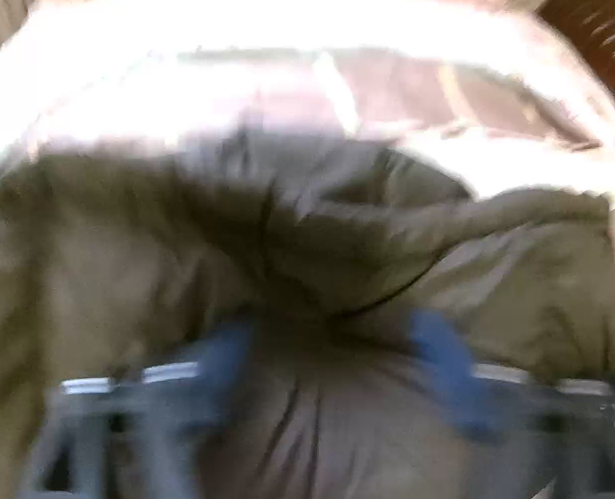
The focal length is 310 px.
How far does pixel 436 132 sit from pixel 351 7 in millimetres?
363

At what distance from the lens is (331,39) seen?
393mm

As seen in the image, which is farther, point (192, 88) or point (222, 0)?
point (222, 0)

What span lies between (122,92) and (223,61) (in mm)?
138

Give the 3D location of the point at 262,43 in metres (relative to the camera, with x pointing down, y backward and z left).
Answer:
(-0.291, -0.370, 0.070)

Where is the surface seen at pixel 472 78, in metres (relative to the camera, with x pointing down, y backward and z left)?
(-0.284, -0.405, -0.267)

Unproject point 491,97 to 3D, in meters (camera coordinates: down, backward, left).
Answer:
(-0.244, -0.392, -0.289)

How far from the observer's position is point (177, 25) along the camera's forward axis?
1.252 ft

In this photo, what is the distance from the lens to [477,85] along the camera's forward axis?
0.399m

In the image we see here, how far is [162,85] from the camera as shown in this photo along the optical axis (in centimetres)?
31.3

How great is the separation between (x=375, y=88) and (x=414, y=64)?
11.1cm

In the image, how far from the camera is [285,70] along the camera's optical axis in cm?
34.5

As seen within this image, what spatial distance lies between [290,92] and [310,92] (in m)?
0.024

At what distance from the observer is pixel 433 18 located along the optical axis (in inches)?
19.76

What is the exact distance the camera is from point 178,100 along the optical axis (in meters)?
0.304

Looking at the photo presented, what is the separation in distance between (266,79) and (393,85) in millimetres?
166

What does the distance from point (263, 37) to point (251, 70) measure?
0.317ft

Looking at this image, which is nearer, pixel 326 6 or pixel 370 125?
pixel 370 125

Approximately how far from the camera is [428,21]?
1.599 ft

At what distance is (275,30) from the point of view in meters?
0.391
